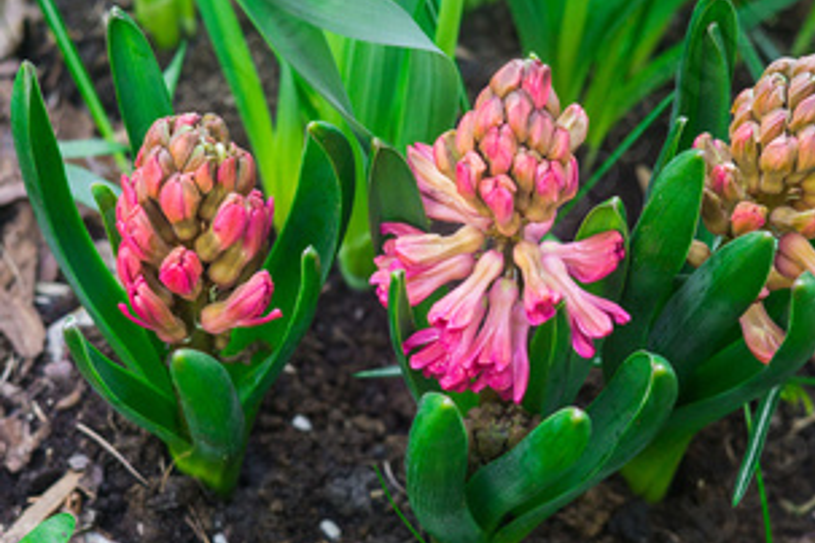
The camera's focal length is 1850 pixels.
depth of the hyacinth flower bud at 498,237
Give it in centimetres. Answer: It's roughly 46.3 cm from the lens.
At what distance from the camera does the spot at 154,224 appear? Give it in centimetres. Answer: Roughly 47.5 cm from the viewpoint.
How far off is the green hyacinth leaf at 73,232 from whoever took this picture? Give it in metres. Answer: Looks like 0.503 m.
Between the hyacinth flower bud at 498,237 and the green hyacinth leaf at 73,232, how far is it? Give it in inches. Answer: About 4.8 in.
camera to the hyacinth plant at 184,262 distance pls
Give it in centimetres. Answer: 47.2 cm.
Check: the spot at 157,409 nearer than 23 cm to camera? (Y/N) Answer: N.
